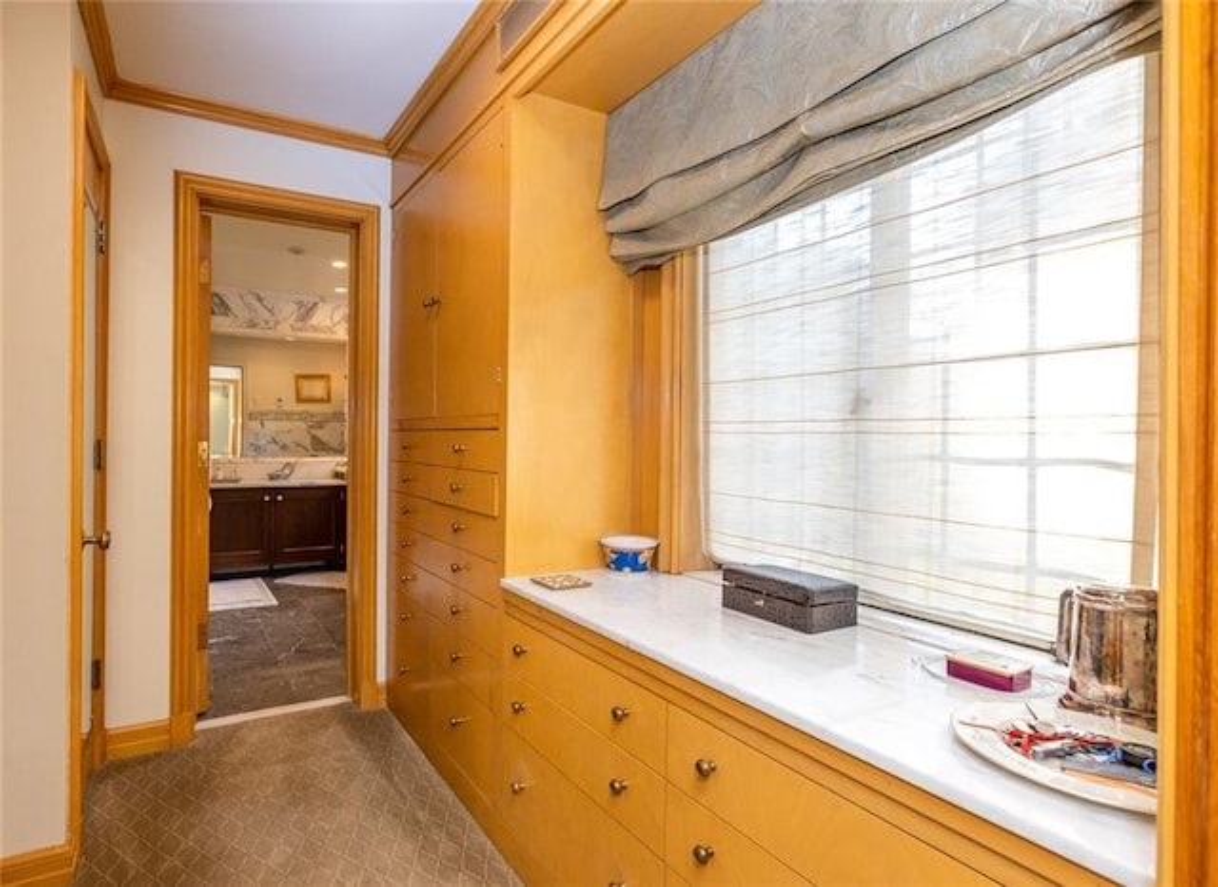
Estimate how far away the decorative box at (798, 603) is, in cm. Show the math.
Opposite edges: (722, 583), (857, 614)
Real span ≈ 29.6 cm
Span in the image = √((857 − 722)² + (614 − 583)²) = 139 px
Focal length ≈ 690 px
Distance = focal length × real span / span in the image = 690 × 29.6 / 139 = 146.9 cm
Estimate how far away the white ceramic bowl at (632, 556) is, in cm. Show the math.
Opposite edges: (599, 542), (658, 545)
Real span ≈ 17.4 cm
Span in the image = √((658 − 599)² + (545 − 542)²) = 59 px
Distance = focal length × real span / span in the image = 690 × 17.4 / 59 = 203.5 cm
